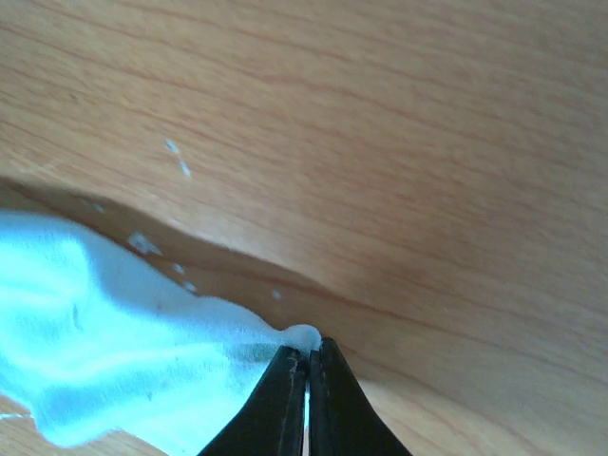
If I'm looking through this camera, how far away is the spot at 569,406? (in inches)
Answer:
3.4 inches.
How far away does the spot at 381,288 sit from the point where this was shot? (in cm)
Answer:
8.9 centimeters.
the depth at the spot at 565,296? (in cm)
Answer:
8.1 centimeters.
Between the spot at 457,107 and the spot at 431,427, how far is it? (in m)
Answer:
0.079 meters.
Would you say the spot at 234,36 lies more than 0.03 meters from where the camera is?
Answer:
Yes.
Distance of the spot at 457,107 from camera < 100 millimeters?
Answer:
Yes.
